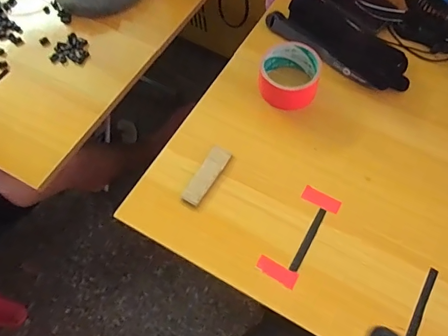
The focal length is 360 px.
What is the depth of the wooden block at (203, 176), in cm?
46.6
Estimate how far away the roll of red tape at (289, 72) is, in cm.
51.7
